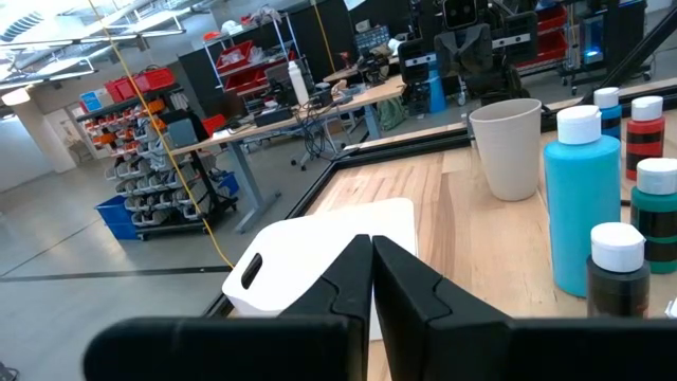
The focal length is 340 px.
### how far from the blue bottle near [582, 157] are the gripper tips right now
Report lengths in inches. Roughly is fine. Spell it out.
nine inches

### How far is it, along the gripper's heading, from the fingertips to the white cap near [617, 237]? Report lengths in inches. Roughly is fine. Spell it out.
four inches

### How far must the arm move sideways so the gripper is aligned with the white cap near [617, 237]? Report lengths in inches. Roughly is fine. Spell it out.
right: six inches

